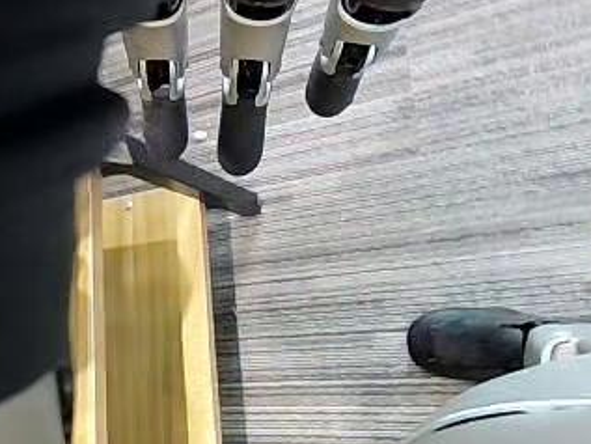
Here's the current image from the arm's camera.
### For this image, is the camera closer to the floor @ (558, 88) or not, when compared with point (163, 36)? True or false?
False.

